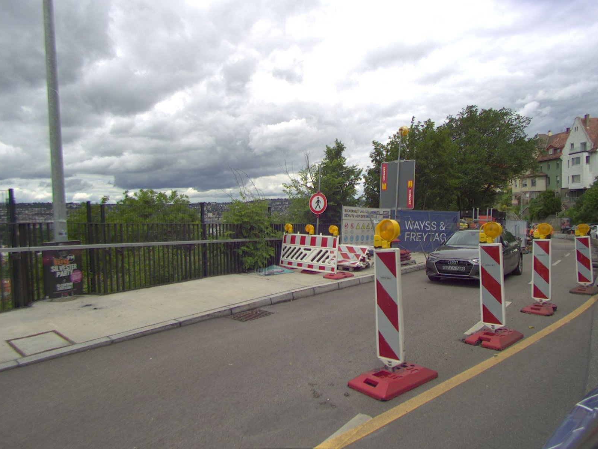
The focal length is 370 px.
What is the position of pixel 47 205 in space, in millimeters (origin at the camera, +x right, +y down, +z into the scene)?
(-4950, -365, 7194)

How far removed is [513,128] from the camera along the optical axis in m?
34.2

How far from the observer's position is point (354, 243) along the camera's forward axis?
14.1 metres

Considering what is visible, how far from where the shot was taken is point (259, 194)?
1090 centimetres

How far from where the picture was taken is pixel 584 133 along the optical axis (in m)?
77.6

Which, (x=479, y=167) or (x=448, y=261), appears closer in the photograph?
(x=448, y=261)

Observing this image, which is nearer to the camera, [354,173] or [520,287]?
[520,287]

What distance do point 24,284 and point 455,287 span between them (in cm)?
900

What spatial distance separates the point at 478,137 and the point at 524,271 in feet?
86.0

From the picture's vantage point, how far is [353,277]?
9.67 metres

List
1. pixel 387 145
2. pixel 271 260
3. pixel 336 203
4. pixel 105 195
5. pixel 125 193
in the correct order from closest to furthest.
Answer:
1. pixel 271 260
2. pixel 105 195
3. pixel 336 203
4. pixel 387 145
5. pixel 125 193

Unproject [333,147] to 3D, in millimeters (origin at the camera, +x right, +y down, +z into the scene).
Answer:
(1688, -3606, 18231)

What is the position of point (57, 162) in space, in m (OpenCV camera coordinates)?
(-4.44, -1.10, 6.71)

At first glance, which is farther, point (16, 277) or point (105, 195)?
point (105, 195)

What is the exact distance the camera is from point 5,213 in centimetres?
631

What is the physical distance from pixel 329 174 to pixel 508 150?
26.6m

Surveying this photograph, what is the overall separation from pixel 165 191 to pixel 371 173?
51.1 feet

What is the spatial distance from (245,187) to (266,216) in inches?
49.4

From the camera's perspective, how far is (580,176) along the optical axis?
7878 cm

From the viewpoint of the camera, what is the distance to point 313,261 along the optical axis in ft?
41.3

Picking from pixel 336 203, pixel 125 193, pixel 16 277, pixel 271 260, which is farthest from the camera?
pixel 125 193

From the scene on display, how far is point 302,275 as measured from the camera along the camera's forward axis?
975 cm

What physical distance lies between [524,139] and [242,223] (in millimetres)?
36017
